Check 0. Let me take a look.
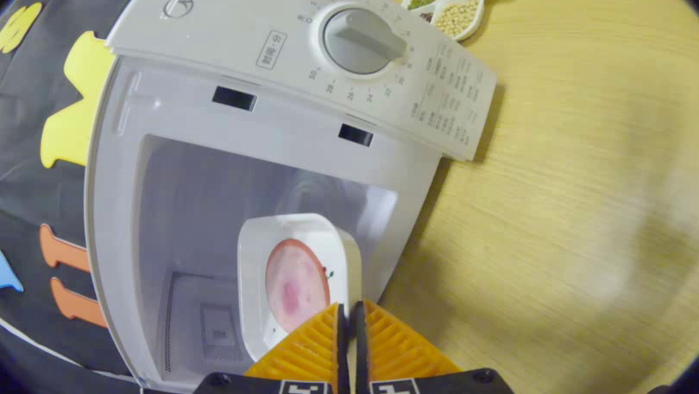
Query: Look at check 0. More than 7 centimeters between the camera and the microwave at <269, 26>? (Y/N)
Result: Y
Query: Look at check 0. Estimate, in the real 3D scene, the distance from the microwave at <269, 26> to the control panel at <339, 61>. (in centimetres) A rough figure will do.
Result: A string stretched from the microwave at <269, 26> to the control panel at <339, 61> would measure 4 centimeters.
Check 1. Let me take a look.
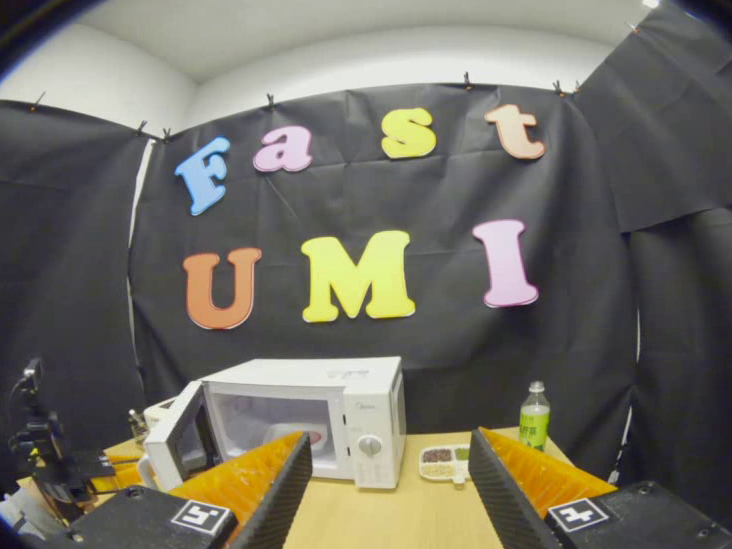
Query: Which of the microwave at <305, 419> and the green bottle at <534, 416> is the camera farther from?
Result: Between the green bottle at <534, 416> and the microwave at <305, 419>, the one that lies farther from the camera is the microwave.
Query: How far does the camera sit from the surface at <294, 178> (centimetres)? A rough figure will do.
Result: The camera is separated from the surface at <294, 178> by 105 centimeters.
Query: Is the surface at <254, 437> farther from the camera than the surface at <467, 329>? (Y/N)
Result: N
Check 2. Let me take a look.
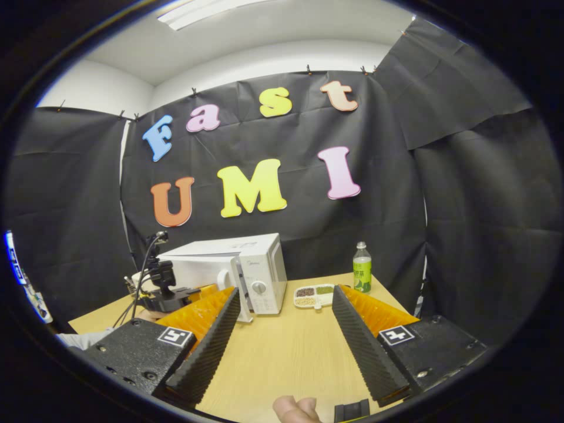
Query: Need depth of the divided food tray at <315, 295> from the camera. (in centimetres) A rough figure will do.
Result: Relative to the camera, the divided food tray at <315, 295> sits at a depth of 60 centimeters.
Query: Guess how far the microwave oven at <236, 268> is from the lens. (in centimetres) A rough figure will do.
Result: The range from the camera to the microwave oven at <236, 268> is 48 centimeters.
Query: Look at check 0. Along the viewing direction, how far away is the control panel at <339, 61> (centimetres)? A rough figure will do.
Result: The image puts the control panel at <339, 61> at a depth of 11 centimeters.
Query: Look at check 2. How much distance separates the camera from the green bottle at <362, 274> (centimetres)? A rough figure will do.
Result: The green bottle at <362, 274> sits 52 centimeters from the camera.
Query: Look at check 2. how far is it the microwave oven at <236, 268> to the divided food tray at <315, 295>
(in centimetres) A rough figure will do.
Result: The distance of the microwave oven at <236, 268> from the divided food tray at <315, 295> is about 32 centimeters.
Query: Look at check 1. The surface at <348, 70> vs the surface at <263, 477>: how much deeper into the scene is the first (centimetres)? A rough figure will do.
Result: The distance from the camera to the surface at <348, 70> exceeds that to the surface at <263, 477> by 112 centimeters.
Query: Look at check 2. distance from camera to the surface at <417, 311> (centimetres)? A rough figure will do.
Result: The camera sees the surface at <417, 311> at a depth of 77 centimeters.
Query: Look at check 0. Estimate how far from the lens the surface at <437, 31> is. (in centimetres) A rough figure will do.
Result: The camera depth at the surface at <437, 31> is 13 centimeters.
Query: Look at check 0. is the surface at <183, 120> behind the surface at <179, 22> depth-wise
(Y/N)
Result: Y
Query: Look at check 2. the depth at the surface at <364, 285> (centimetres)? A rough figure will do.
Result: The surface at <364, 285> lies at roughly 53 centimeters from the camera.
